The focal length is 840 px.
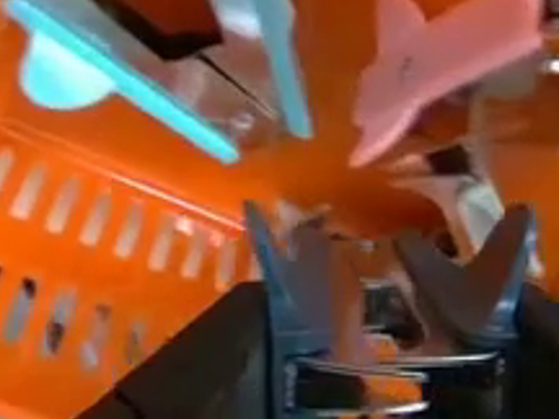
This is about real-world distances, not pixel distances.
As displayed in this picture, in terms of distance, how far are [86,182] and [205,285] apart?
32 millimetres

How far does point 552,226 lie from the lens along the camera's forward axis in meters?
0.172

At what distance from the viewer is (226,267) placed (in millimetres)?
178

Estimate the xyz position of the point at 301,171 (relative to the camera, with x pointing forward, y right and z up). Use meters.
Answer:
(0.172, 0.005, 0.008)

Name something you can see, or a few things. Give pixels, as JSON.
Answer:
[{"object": "pink staple remover", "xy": [467, 53]}, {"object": "dark staple remover", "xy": [389, 303]}, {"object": "light blue staple remover", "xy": [130, 53]}]

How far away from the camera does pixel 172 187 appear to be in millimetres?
176

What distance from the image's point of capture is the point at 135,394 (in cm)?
7.5

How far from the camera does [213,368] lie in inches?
3.18

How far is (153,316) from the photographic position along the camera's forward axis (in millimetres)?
164

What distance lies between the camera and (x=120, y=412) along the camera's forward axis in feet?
0.237

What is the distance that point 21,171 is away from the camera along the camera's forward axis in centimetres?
16.1

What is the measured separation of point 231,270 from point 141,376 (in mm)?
100

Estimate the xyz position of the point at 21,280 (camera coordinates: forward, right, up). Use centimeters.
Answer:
(15.4, -4.6, -1.3)
